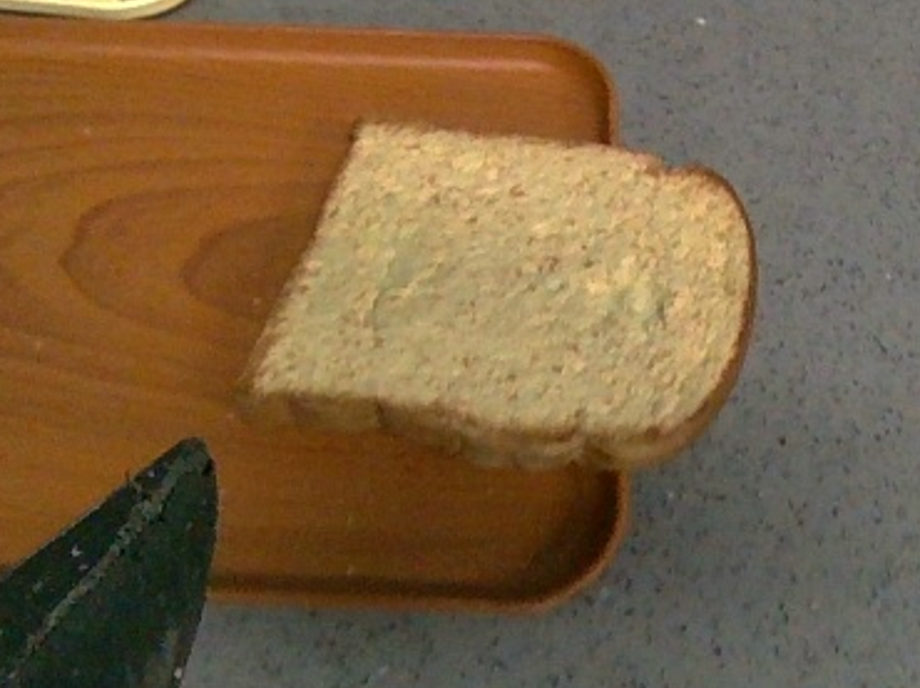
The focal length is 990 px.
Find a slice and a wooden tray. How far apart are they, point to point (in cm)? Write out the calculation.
Slice: pixel (503, 299), depth: about 29.8 cm
Wooden tray: pixel (28, 227), depth: about 34.2 cm
Offset across the image: about 16.9 cm
Depth offset = 34.2 - 29.8 = 4.4 cm
Straight-line distance = sqrt(offset across the image^2 + depth offset^2) = sqrt(16.9^2 + 4.4^2) = 17.5 cm
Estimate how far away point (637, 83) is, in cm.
39.7
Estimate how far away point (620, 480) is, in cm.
28.5
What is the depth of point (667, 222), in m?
0.309
